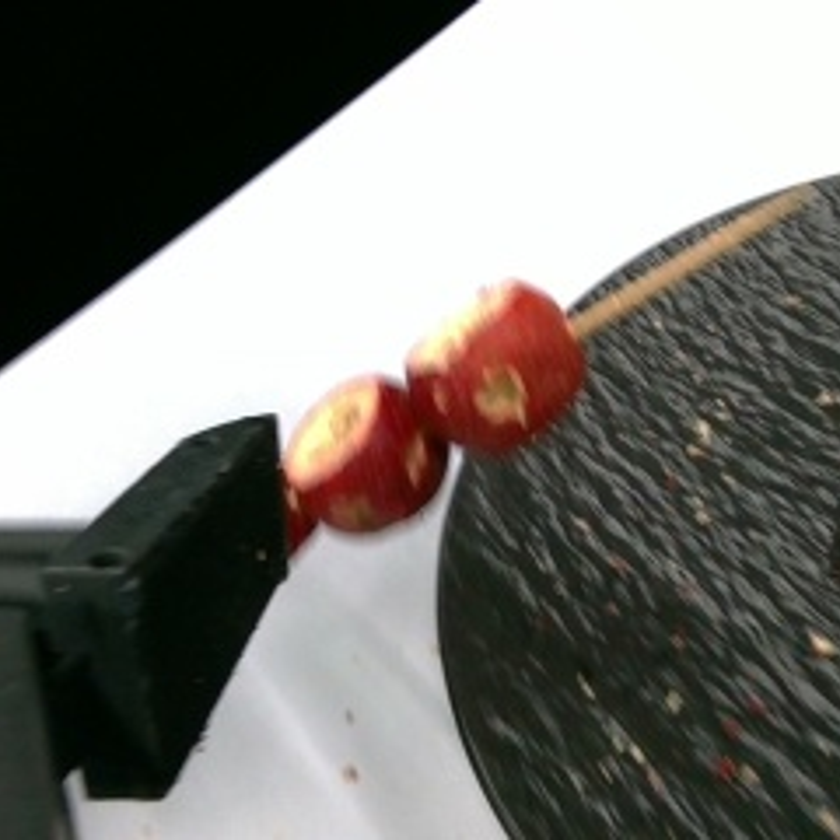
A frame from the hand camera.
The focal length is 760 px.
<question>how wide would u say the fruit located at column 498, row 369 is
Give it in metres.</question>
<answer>0.031</answer>
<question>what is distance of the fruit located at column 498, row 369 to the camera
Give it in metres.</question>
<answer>0.127</answer>
